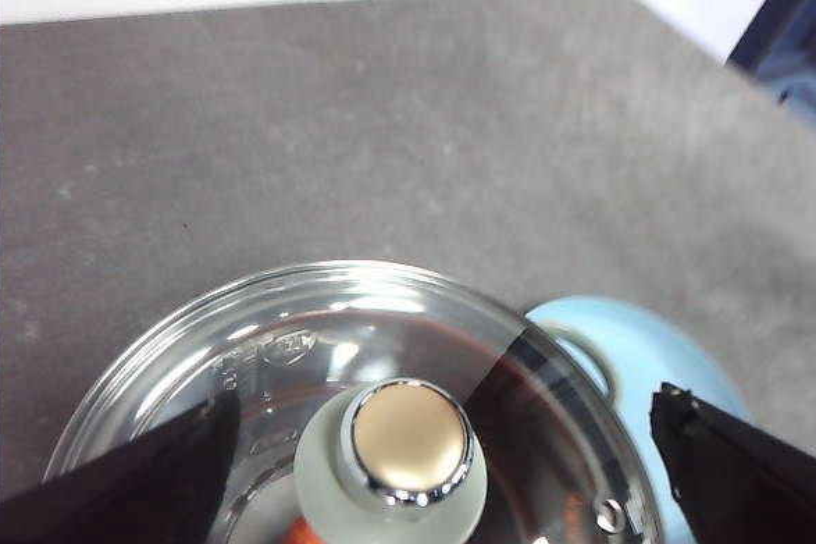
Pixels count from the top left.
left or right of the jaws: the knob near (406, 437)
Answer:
Left.
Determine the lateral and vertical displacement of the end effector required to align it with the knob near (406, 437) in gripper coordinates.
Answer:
Left by 14 mm and down by 54 mm.
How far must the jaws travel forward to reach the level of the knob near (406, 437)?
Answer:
67 mm.
